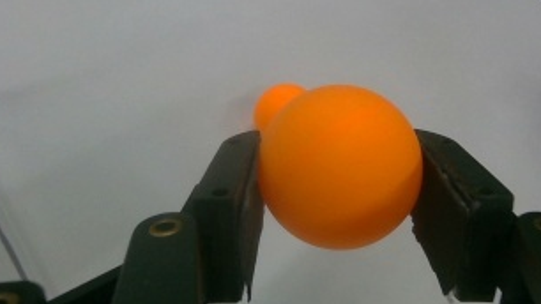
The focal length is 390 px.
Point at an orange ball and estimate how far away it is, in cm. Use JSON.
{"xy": [342, 163], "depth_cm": 7.1}
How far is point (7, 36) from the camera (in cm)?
23.1
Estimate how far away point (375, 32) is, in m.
0.340
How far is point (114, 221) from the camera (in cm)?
19.3
